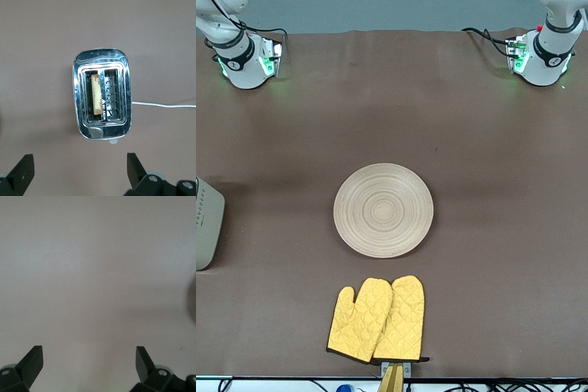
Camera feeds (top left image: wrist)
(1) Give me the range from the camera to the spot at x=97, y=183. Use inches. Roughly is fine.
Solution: 25 in.
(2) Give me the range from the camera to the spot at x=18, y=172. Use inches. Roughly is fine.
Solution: 5 in.
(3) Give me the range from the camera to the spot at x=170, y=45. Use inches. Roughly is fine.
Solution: 24 in.
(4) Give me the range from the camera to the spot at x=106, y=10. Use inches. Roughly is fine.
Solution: 23 in.
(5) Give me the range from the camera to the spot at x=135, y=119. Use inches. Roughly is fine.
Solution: 24 in.
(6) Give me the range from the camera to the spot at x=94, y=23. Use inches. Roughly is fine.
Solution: 23 in.
